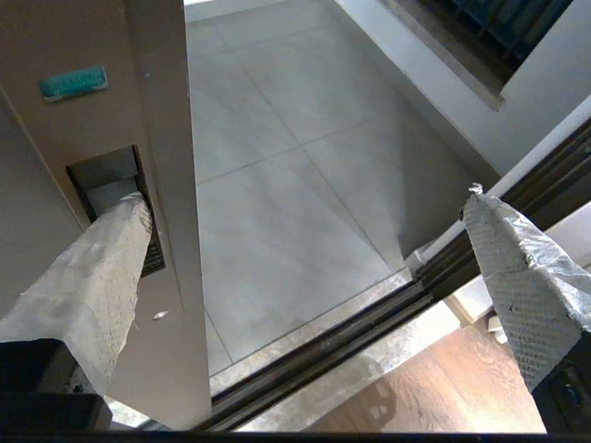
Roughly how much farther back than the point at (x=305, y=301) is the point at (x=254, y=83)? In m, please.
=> 0.40 m.
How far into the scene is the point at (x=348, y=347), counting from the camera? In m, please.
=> 1.13 m.
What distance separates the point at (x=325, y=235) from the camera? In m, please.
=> 1.33 m.
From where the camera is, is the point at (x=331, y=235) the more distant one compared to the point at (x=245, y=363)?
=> Yes.
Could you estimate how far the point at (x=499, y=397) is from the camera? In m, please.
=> 1.16 m.
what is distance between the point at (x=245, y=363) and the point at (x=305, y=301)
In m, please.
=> 0.25 m.
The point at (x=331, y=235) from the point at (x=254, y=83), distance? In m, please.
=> 0.72 m.
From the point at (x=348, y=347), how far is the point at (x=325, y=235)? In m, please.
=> 0.37 m.
